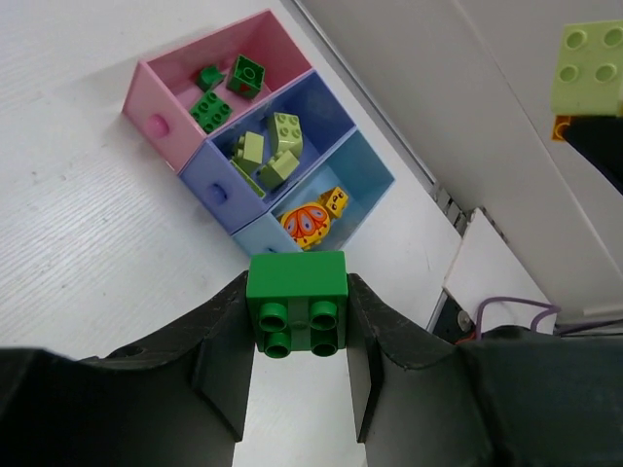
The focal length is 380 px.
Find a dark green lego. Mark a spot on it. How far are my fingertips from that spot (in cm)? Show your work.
Where the fingertips would meet: pixel (299, 280), depth ~ 14.9 cm
Dark green lego: pixel (297, 291), depth ~ 11.9 cm
Ahead = object depth - fingertip depth = 11.9 - 14.9 = -3.0 cm
Right of the fingertips ~ 0.1 cm
Down from the fingertips ~ 0.0 cm
Straight-line distance = sqrt(ahead**2 + right**2 + down**2) = sqrt((-3.0)**2 + 0.1**2 + 0.0**2) = 3.0 cm
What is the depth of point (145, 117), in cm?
32.6
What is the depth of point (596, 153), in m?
0.213
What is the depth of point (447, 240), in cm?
58.2
